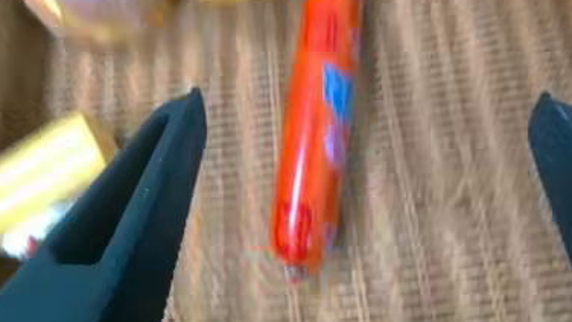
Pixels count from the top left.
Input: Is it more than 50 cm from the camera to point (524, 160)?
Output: No
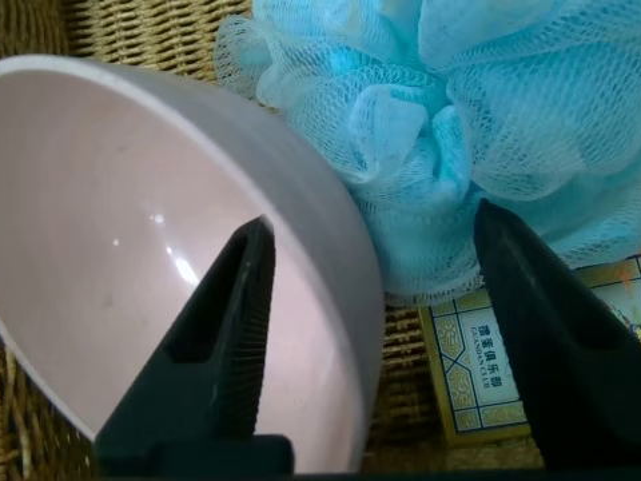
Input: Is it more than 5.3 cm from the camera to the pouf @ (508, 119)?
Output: Yes
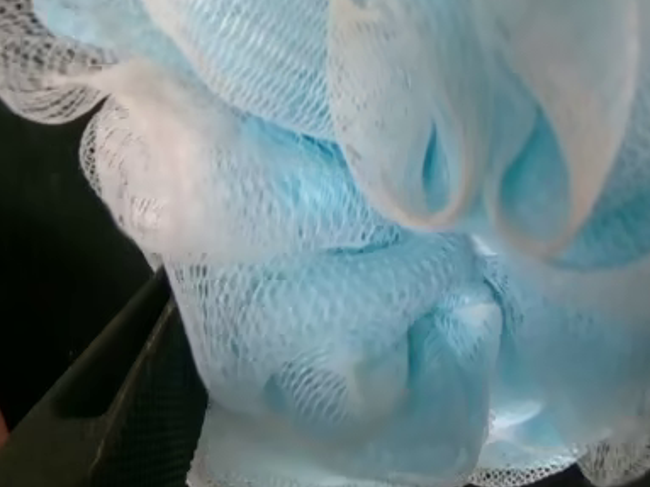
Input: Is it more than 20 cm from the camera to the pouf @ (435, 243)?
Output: No
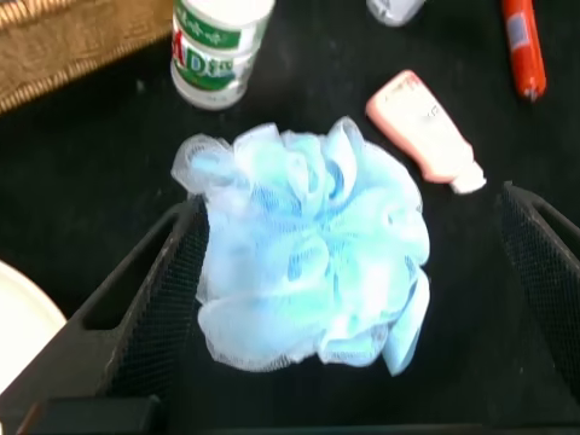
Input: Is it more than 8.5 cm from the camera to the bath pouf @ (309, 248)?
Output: Yes
